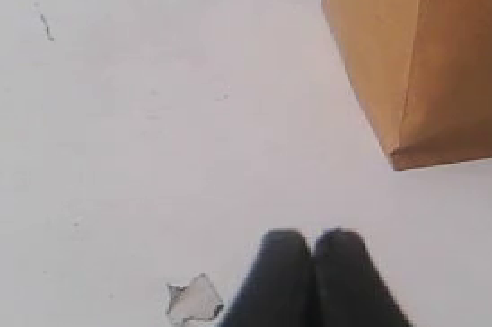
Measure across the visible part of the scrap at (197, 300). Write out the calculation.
True span ≈ 2.0 cm
Opposite edges: (166, 311), (217, 294)
Span in pixels = √((217 - 166)² + (311 - 294)²) = 54 px
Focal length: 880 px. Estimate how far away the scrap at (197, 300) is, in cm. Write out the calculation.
Distance from the camera = focal length × true span / span in pixels = 880 × 2.0 / 54 = 32.6 cm
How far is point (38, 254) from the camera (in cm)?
35.1
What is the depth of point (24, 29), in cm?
48.7
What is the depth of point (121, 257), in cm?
34.9
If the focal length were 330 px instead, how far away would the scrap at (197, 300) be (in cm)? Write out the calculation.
Distance from the camera = focal length × true span / span in pixels = 330 × 2.0 / 54 = 12.2 cm
